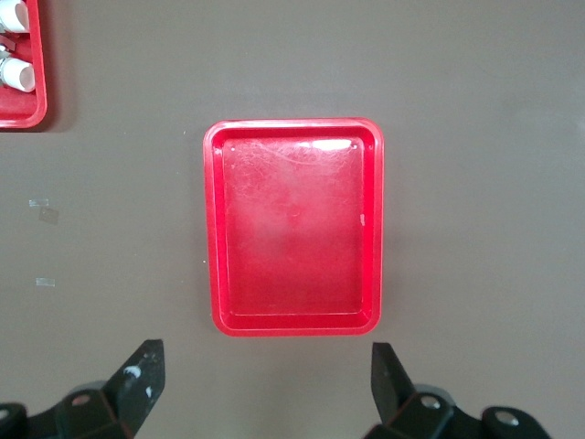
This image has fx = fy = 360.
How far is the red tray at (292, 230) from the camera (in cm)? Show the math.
Physical span: about 33.2 cm
Edge pixels: (292, 120), (297, 336)
Span in the image = sqrt((297 - 292)^2 + (336 - 120)^2) = 216 px
Distance = focal length * physical span / span in the image = 360 * 33.2 / 216 = 55.3 cm
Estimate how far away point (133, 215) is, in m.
0.564
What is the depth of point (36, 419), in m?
0.106
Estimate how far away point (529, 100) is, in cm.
53.5
